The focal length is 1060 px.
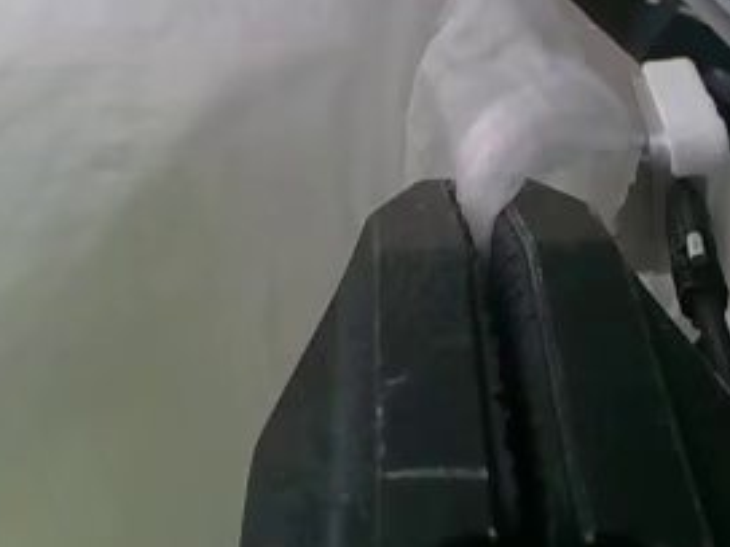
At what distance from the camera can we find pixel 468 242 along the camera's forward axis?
0.264ft

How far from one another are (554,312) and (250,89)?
0.054 meters

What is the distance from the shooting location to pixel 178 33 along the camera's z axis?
0.372 feet

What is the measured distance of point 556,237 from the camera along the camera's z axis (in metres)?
0.078

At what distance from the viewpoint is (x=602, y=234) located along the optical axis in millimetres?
79

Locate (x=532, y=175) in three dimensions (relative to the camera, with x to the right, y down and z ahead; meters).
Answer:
(0.015, -0.009, 0.092)

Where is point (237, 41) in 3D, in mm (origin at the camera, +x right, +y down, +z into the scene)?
(-14, -26, 114)

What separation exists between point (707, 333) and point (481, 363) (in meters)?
0.177

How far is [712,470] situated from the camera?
0.208 ft

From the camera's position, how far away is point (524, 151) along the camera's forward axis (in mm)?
94

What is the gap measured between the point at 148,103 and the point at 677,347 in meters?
0.061

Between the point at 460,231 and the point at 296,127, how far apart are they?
0.122 ft

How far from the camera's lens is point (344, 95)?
4.52 inches

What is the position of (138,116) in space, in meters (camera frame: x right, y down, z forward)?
(-0.023, -0.016, 0.107)

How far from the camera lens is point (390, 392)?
66 millimetres

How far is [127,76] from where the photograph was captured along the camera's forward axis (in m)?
0.109

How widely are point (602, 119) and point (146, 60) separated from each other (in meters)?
0.048
